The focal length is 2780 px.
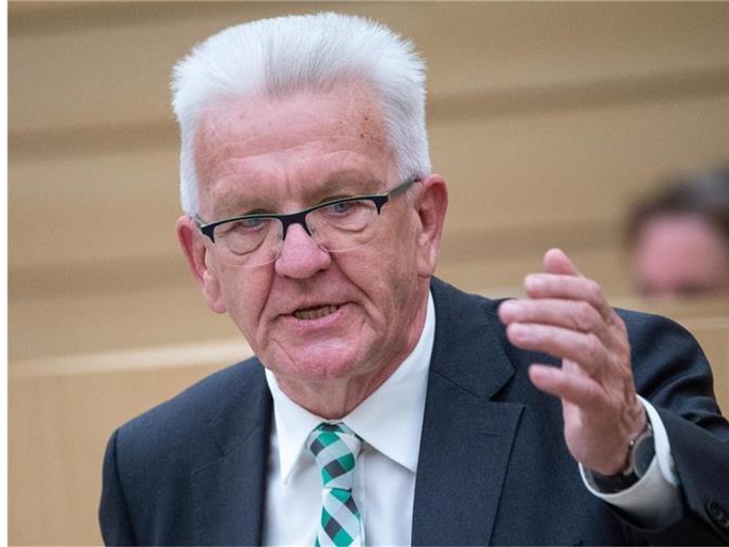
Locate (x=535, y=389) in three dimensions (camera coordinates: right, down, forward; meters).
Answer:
(0.33, 0.22, 5.32)

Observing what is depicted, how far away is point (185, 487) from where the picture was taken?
231 inches

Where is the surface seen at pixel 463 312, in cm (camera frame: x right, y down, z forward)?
(20, 8, 566)

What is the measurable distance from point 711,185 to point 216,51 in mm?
3141

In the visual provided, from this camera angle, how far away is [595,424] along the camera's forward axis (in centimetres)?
425

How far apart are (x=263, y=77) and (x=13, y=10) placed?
23.2ft

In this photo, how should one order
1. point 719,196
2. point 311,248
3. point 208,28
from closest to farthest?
point 311,248 < point 719,196 < point 208,28

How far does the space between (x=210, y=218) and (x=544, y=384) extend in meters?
1.40

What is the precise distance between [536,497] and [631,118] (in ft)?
21.5

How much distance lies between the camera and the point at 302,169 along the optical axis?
5.06 m

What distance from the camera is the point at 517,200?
11811mm

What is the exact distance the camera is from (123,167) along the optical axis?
40.9 ft

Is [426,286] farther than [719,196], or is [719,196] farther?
[719,196]

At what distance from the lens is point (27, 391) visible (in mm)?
9324

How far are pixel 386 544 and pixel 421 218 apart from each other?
67 centimetres

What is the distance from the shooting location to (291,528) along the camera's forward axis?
18.0 ft

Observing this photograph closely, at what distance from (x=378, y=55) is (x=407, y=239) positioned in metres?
0.36

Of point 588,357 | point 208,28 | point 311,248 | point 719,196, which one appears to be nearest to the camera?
point 588,357

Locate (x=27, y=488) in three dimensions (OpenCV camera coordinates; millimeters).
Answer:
(-1091, 696, 8988)

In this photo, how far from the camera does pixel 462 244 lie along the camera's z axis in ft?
38.1

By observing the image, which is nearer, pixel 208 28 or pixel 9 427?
pixel 9 427

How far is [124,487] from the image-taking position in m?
6.09

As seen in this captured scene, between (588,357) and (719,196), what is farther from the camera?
(719,196)
